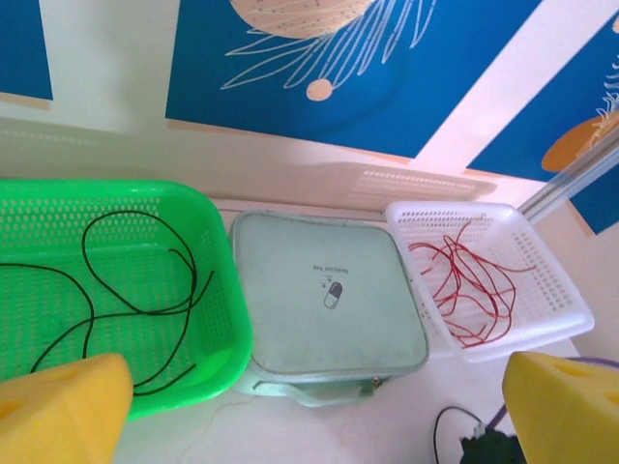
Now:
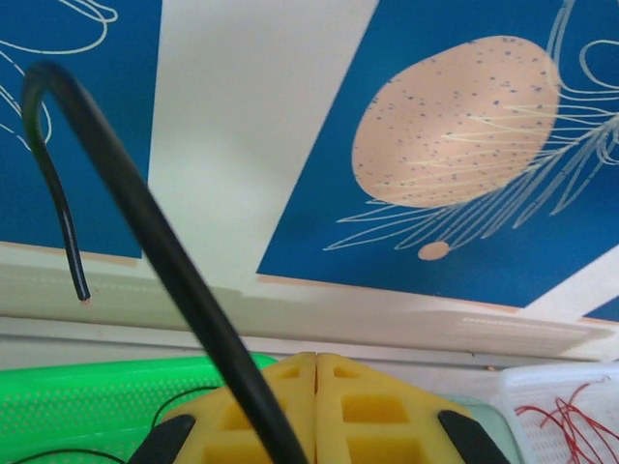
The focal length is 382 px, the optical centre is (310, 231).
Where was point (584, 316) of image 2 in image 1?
[468, 168]
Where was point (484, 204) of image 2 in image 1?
[350, 35]
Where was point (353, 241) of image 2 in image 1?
[245, 77]
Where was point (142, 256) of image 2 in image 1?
[53, 97]
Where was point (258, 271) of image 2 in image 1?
[167, 115]
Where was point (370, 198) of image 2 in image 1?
[250, 27]
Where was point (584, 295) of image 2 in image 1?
[461, 142]
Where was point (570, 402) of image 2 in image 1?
[457, 240]
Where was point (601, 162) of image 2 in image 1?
out of view
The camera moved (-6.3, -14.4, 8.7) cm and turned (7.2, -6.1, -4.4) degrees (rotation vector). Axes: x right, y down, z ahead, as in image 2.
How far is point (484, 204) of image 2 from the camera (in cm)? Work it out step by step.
Same point in image 1: (350, 35)
Lens distortion: small
Without the rotation = (350, 35) rotated by (-7.2, 6.1, 4.4) degrees = (401, 94)
Disparity in y = 94 − 204 = -110 px
Pixels from centre = 94 − 231 = -137 px
Depth = (focal length × move down − pixels from centre × move ahead) ÷ disparity = (382 × (-14.4) − (-137) × 8.7) ÷ (-110) = (-5500.8 − (-1191.9)) ÷ (-110) = -4308.9 ÷ (-110) = 39.2 cm
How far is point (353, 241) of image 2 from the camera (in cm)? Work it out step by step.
Same point in image 1: (245, 77)
Lens distortion: small
Without the rotation = (245, 77) rotated by (-7.2, 6.1, 4.4) degrees = (298, 129)
Disparity in y = 129 − 241 = -112 px
Pixels from centre = 129 − 231 = -102 px
Depth = (focal length × move down − pixels from centre × move ahead) ÷ disparity = (382 × (-14.4) − (-102) × 8.7) ÷ (-112) = (-5500.8 − (-887.4)) ÷ (-112) = -4613.4 ÷ (-112) = 41.2 cm
